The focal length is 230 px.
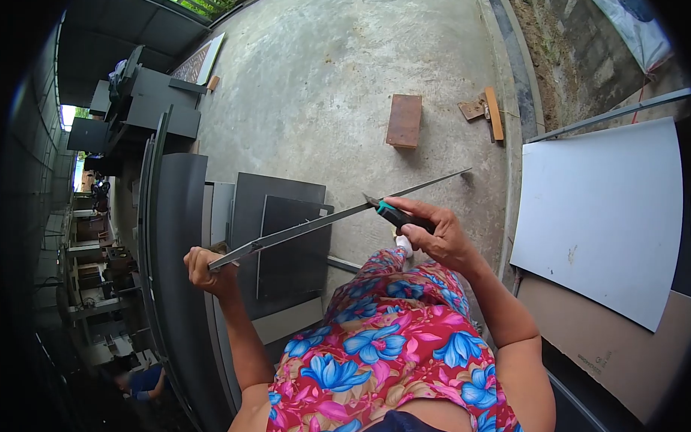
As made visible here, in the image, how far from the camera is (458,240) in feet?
0.852

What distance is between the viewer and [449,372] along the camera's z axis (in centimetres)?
18.6

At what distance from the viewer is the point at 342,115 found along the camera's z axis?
1.331 m

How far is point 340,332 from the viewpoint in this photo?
269mm

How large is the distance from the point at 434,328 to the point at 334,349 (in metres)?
0.121

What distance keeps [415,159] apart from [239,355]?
1.178m

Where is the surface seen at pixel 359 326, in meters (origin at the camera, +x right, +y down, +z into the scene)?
(0.017, 0.141, 0.273)

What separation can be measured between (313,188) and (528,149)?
1176 mm

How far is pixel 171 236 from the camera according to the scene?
2.291 ft

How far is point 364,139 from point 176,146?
77.39 inches

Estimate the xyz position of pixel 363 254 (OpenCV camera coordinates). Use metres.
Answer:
(0.109, 0.229, 1.362)

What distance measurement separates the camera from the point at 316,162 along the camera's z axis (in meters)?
1.428

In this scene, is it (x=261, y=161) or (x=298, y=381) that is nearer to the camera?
(x=298, y=381)

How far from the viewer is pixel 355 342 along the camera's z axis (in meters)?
0.245

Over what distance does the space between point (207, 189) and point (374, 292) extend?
76.7 cm

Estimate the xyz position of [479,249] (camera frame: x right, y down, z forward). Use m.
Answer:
(0.707, 0.177, 1.072)

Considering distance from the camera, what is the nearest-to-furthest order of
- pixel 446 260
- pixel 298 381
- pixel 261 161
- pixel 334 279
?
1. pixel 298 381
2. pixel 446 260
3. pixel 334 279
4. pixel 261 161

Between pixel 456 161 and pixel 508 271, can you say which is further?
pixel 456 161

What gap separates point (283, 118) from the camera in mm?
1504

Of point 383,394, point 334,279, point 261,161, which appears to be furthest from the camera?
point 261,161

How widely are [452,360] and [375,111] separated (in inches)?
51.83

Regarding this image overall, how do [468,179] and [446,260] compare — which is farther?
[468,179]

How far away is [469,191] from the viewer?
1.088 metres
